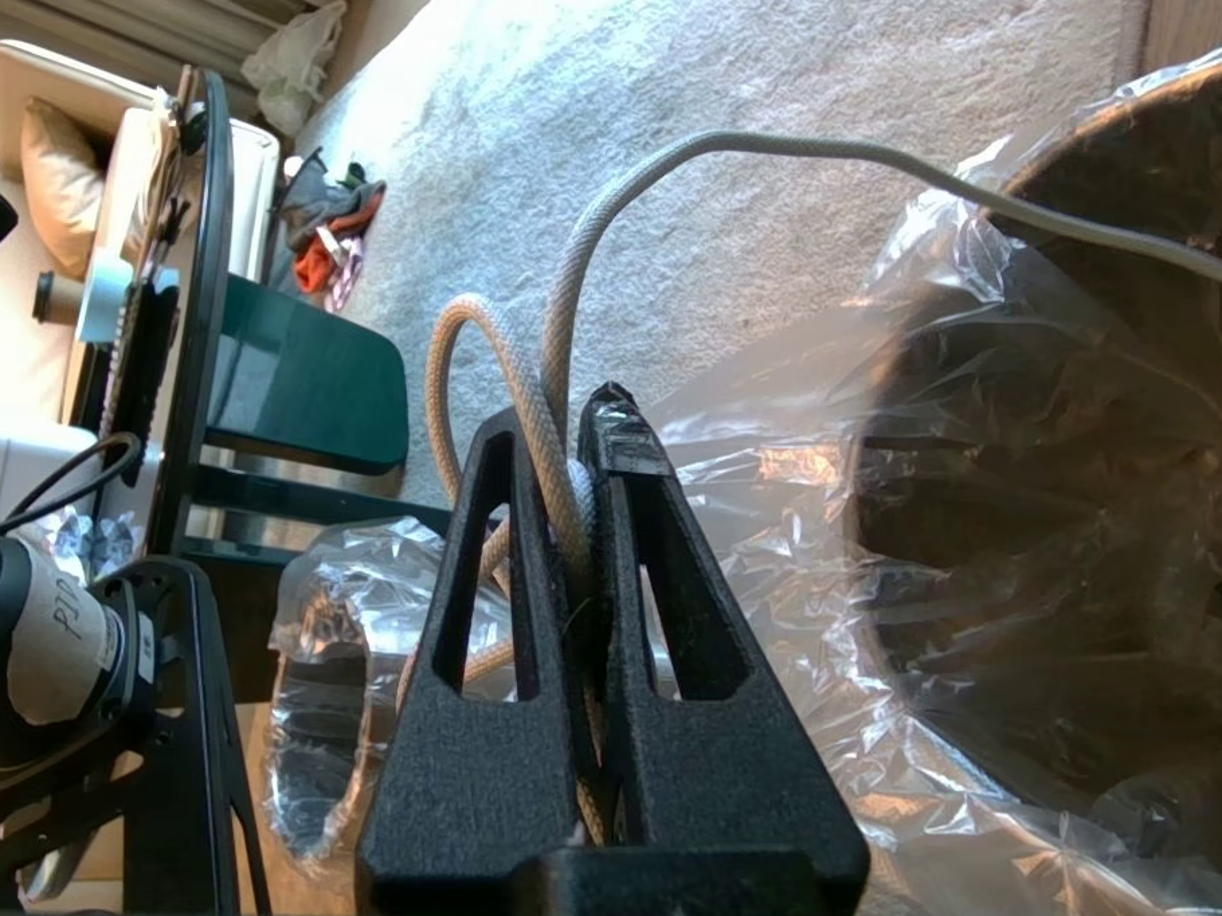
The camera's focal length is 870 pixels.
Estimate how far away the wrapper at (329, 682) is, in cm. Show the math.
True size: about 24.2 cm
Edge pixels: (283, 845), (375, 524)
Apparent size = sqrt((375 - 283)^2 + (845 - 524)^2) = 334 px
Distance from the camera = focal length * true size / apparent size = 870 * 24.2 / 334 = 63.0 cm
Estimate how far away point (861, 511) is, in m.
0.269
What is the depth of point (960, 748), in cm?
22.2
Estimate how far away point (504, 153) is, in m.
1.222
